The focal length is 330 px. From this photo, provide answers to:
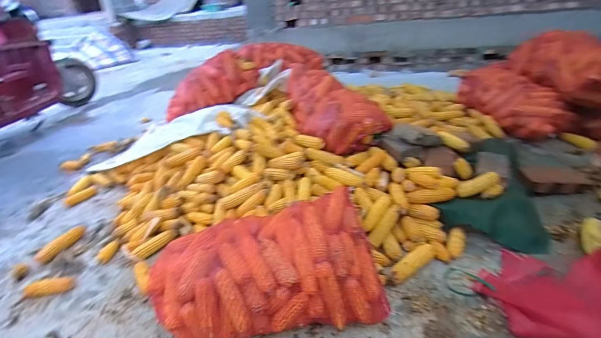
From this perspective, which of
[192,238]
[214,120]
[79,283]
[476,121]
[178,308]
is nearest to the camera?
[178,308]

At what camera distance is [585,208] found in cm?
133.2

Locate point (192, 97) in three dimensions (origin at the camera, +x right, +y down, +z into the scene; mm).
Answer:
(-728, -478, 2194)

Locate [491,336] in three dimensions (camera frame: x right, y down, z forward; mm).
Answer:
(519, 455, 889)

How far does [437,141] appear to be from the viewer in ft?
5.173

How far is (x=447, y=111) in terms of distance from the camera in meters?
2.232

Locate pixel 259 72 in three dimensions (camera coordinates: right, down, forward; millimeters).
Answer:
(-273, -647, 2181)

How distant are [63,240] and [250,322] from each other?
3.582ft

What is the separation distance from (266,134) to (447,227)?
35.79 inches

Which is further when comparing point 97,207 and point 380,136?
point 97,207

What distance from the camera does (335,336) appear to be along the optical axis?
94.0 cm

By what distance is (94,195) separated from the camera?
186.5cm

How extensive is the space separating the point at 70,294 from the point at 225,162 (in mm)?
778

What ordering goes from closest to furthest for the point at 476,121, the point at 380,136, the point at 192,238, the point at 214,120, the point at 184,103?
the point at 192,238
the point at 380,136
the point at 214,120
the point at 476,121
the point at 184,103

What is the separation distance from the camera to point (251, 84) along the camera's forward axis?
2151mm

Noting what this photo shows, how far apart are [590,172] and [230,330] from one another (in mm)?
1765

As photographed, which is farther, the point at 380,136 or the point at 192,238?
the point at 380,136

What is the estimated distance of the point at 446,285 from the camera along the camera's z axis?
107.3cm

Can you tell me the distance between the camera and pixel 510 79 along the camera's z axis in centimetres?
181.8

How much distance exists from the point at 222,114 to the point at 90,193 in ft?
2.940

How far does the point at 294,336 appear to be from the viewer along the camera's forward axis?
0.951 metres

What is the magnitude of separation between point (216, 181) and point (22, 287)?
2.695 feet

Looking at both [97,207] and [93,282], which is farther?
[97,207]
